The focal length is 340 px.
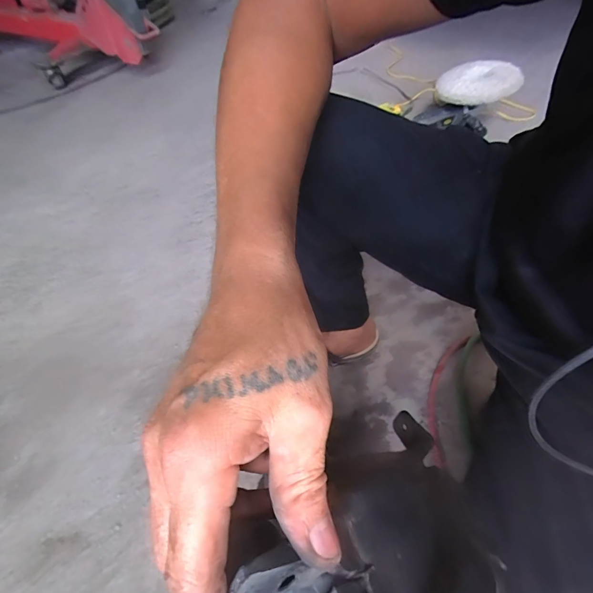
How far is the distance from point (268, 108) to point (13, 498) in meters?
0.727

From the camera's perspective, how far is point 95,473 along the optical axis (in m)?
0.586

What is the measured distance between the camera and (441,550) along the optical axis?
0.466 feet

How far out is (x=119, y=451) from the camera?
1.983 ft

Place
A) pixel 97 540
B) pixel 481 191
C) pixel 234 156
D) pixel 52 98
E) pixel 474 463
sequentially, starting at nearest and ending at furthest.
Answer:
pixel 234 156
pixel 474 463
pixel 481 191
pixel 97 540
pixel 52 98

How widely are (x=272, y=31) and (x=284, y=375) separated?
21.2 centimetres

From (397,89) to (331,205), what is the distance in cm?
125.1

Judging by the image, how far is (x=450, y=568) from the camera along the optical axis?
0.440 feet

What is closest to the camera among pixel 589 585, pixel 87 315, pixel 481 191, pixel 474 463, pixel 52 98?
pixel 589 585

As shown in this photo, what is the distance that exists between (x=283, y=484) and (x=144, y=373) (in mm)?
630

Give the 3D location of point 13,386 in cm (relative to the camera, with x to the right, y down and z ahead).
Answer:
(-56.5, 18.1, 68.3)

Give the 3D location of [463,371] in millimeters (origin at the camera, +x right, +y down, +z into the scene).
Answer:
(316, 141, 645)

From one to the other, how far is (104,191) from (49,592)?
37.85 inches

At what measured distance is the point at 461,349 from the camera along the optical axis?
2.205ft

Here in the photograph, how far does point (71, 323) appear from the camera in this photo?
2.515 ft

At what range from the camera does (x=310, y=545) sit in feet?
0.447

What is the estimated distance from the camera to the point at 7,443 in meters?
0.619

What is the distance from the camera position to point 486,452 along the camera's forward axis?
1.195 feet

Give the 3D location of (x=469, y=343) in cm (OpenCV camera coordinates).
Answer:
(34.3, 9.3, 67.6)

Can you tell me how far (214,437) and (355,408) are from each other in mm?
537

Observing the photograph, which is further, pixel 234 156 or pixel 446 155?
pixel 446 155

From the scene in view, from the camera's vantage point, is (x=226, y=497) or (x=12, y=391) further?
(x=12, y=391)

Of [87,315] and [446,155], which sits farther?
[87,315]
